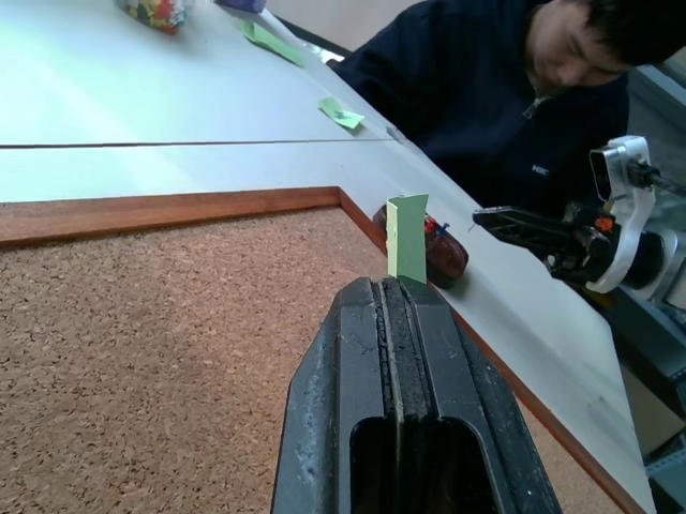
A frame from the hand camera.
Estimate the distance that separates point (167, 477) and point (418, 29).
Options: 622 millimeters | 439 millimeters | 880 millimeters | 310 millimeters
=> 880 millimeters
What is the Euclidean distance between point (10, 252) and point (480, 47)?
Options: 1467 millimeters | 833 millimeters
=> 833 millimeters
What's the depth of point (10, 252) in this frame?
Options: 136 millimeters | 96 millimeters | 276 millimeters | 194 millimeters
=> 136 millimeters
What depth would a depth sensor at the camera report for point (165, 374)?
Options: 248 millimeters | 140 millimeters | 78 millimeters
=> 140 millimeters
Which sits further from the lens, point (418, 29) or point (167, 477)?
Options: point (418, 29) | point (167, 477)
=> point (418, 29)
